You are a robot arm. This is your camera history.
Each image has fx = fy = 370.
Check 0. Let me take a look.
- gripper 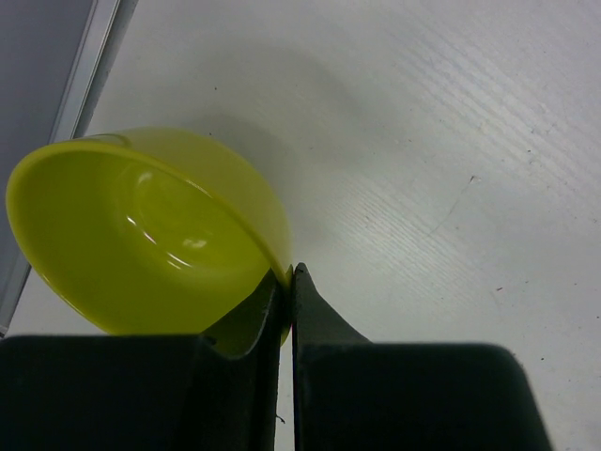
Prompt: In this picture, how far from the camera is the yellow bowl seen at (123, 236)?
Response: 7.0 in, roughly.

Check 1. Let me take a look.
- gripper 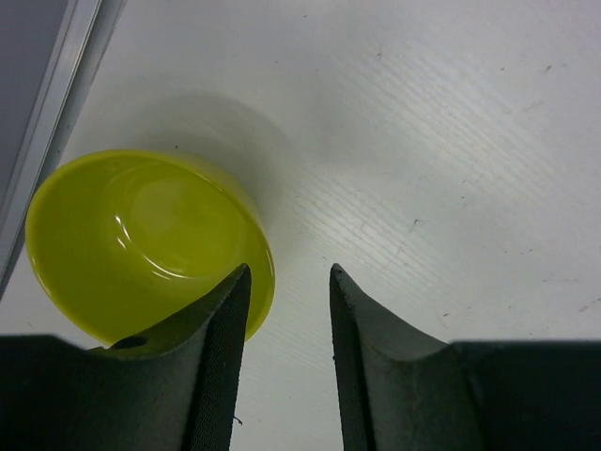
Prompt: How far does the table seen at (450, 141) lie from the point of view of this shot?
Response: Depth: 7.1 in.

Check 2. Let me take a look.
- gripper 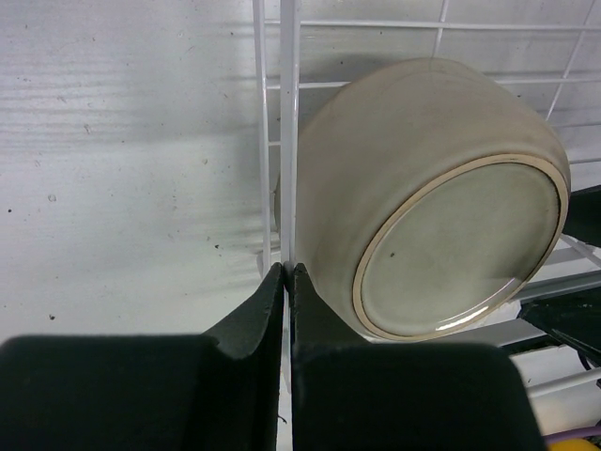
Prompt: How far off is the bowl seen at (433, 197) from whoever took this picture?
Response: The bowl seen at (433, 197) sits about 5.3 in away.

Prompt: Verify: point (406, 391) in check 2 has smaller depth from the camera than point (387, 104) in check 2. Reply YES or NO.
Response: YES

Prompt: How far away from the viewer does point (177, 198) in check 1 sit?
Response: Close to 7.8 in.

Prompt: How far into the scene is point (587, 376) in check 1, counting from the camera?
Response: Roughly 1.3 in from the viewpoint.

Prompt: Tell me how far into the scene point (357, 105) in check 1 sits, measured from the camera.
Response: Point (357, 105) in check 1 sits about 6.9 in away.

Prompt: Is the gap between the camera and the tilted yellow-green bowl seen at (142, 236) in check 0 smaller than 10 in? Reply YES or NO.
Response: YES

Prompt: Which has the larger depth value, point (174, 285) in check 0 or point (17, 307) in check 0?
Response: That would be point (17, 307) in check 0.

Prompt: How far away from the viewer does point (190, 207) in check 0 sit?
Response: Roughly 7.0 in from the viewpoint.

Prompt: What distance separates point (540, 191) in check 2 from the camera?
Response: Roughly 5.9 in.

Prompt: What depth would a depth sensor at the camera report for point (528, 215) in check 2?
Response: It's roughly 6.3 in from the lens.

